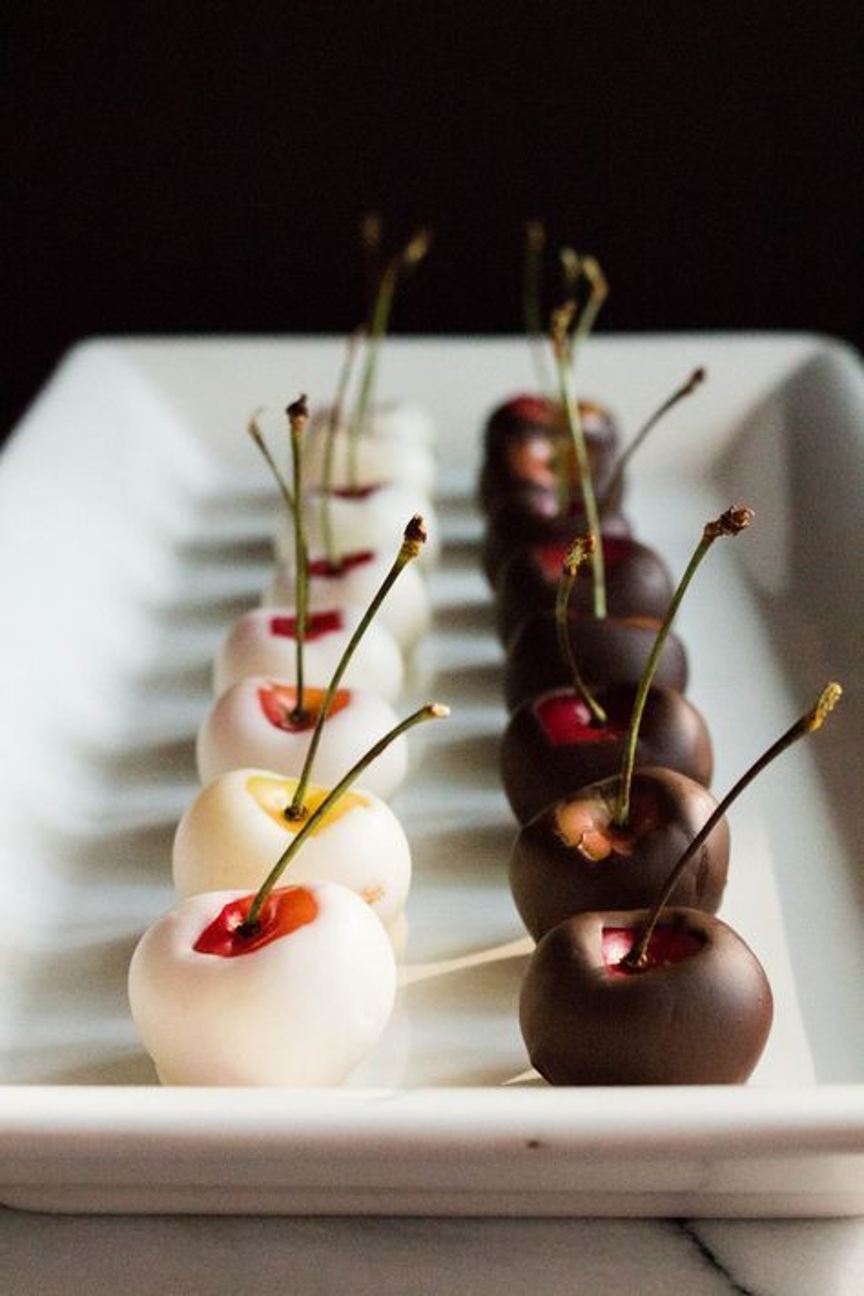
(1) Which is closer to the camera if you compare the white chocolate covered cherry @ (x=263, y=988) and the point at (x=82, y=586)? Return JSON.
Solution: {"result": "white chocolate covered cherry @ (x=263, y=988)"}
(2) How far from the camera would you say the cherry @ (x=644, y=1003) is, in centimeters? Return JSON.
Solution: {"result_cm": 31.2}
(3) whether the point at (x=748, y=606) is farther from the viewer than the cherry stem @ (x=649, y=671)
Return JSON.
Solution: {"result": true}
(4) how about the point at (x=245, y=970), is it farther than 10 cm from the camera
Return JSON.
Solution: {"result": true}
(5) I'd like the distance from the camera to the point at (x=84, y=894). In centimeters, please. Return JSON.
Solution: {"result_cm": 38.1}
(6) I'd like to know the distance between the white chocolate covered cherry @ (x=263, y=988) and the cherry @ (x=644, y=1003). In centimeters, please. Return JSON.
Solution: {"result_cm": 4.0}
